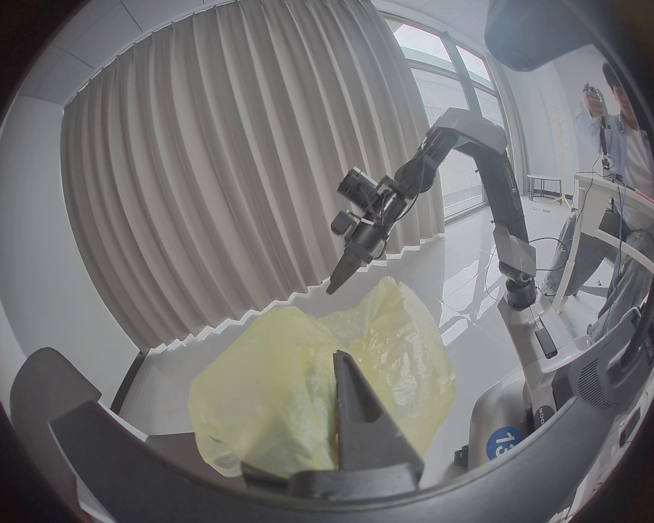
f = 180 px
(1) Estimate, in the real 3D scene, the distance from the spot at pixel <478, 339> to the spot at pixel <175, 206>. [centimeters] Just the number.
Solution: 200.1
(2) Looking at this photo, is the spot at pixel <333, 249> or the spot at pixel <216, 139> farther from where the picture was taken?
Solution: spot at pixel <333, 249>
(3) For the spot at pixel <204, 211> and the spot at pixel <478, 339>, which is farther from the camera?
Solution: spot at pixel <204, 211>
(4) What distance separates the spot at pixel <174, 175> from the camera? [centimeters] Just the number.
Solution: 91.6
